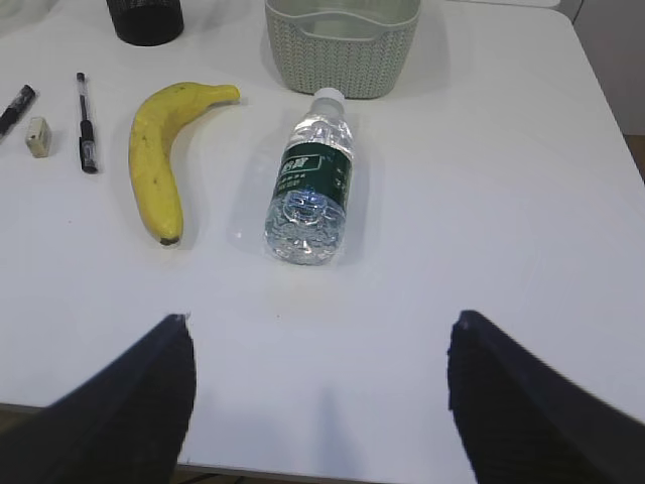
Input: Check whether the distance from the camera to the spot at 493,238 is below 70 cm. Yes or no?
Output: yes
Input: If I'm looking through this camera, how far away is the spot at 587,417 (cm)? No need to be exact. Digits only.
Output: 7
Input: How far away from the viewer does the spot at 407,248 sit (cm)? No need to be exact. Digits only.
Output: 41
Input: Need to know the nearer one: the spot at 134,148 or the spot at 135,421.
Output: spot at 135,421
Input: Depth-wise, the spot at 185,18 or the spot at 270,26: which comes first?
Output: spot at 270,26
